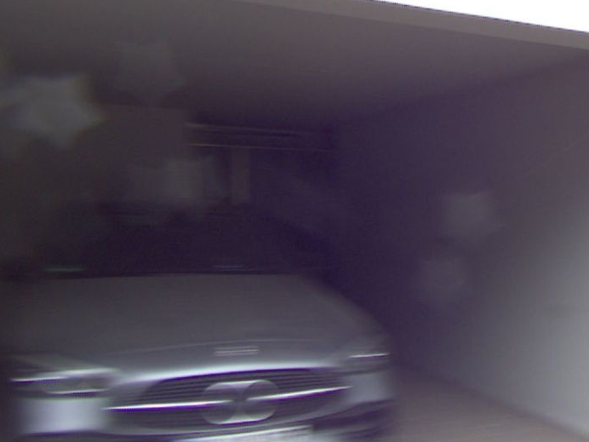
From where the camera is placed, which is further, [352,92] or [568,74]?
[352,92]

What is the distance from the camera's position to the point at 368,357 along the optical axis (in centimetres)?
427

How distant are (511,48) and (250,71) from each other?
2.26 metres

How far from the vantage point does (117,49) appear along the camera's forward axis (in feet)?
20.2

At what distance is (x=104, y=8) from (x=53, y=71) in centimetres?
253

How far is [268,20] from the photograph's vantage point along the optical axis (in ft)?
16.3

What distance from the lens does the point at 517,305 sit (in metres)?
5.95

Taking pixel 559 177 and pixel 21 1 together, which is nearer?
pixel 21 1

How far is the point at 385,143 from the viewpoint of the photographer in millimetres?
8217

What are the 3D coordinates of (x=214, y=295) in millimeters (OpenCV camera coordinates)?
(-369, 355, 4293)

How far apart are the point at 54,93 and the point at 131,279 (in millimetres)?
4303

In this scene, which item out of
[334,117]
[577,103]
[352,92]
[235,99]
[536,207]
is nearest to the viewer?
[577,103]

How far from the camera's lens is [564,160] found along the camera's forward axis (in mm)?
5396

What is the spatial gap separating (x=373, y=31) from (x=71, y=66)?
2.79m

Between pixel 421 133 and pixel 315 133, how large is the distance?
327 cm

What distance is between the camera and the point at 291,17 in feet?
16.1

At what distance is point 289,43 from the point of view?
564 cm

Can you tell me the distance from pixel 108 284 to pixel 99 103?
14.6 ft

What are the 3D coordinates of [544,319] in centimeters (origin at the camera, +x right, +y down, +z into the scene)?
(174, 66, 565)

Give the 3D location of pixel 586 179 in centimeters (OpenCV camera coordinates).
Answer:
(188, -27, 521)

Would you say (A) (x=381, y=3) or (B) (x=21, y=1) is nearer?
(A) (x=381, y=3)

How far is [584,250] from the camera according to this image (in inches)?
205

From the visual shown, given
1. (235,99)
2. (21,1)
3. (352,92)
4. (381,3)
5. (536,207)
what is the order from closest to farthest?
1. (381,3)
2. (21,1)
3. (536,207)
4. (352,92)
5. (235,99)
